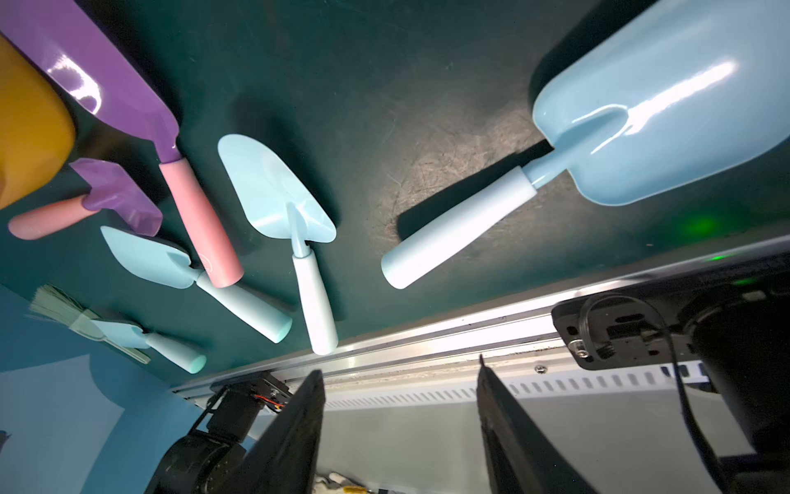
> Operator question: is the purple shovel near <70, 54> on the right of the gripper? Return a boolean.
False
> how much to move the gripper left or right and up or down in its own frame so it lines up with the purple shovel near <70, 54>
0.19 meters to the left; 0.10 meters up
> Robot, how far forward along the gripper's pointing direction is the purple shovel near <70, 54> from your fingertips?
0.13 meters
